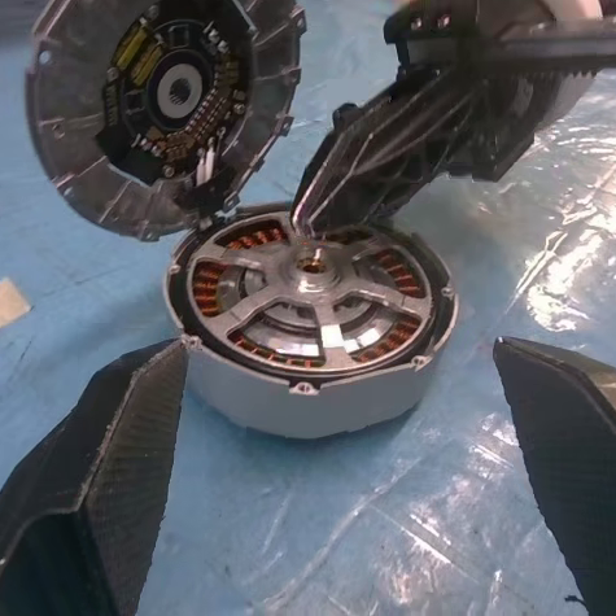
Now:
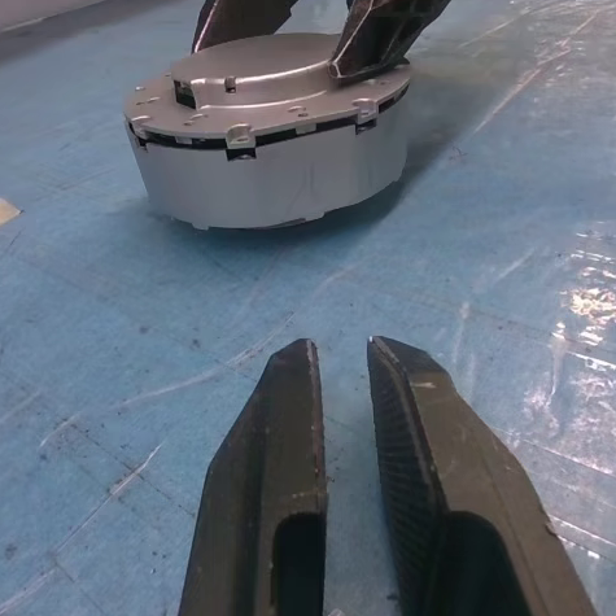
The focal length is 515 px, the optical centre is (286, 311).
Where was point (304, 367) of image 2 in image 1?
on the gripper
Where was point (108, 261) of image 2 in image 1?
hidden
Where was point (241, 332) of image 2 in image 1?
[274, 563]
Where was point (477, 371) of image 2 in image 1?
out of view
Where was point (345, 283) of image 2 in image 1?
[377, 513]
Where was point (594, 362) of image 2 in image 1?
out of view
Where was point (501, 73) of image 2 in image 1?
[529, 226]
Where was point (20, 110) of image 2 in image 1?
[25, 132]
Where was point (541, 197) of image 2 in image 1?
hidden
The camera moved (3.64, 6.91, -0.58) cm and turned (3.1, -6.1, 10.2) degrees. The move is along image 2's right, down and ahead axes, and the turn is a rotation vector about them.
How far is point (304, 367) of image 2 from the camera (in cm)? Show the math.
Same point in image 1: it moves with the camera, so can't triangulate
Estimated depth ≈ 8.7 cm
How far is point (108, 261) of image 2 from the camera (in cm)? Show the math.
Same point in image 1: hidden, so can't triangulate
Estimated depth ≈ 17.6 cm
